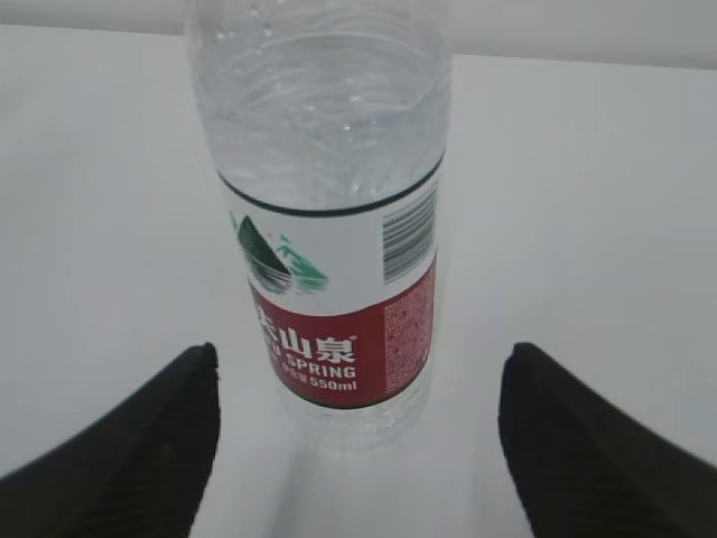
(1) I need the actual distance from the surface at [108, 213] to the surface at [699, 299], not the on-screen one. Answer in cm.
Solution: I'd say 32.2 cm.
(2) For this image, determine the depth of the surface at [151, 194]. Answer in cm.
Solution: About 34.3 cm.
(3) how far behind the surface at [236, 85], depth-wise, is the surface at [328, 413]? Answer in cm.
Solution: That's about 7.6 cm.
(4) What is the depth separation between the surface at [553, 501] and the surface at [108, 213], the farther of the two? Answer in cm.
Solution: Depth difference is 24.1 cm.
(5) Identify whichever of the surface at [699, 299] and the surface at [295, 144] lies farther from the camera.
Solution: The more distant is the surface at [699, 299].
(6) I'm wondering how far the surface at [236, 85] is from the surface at [328, 413]. Answer in cm.
Solution: 12.1 cm or so.
(7) Straight-line distance, the surface at [553, 501] to the surface at [151, 194]? Answer in cm.
Solution: It's about 30.9 cm.
